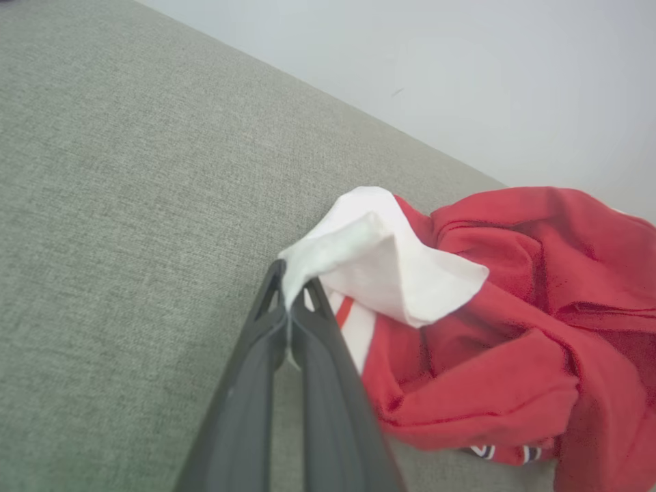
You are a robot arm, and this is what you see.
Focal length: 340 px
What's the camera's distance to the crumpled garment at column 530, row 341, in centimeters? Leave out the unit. 13.0
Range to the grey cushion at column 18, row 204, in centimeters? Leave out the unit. 11.5
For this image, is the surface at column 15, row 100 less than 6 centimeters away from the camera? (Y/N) N
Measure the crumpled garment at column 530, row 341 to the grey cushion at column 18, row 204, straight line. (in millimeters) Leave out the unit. 204
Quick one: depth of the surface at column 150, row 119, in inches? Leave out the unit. 6.9
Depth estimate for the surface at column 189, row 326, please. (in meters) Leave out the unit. 0.123
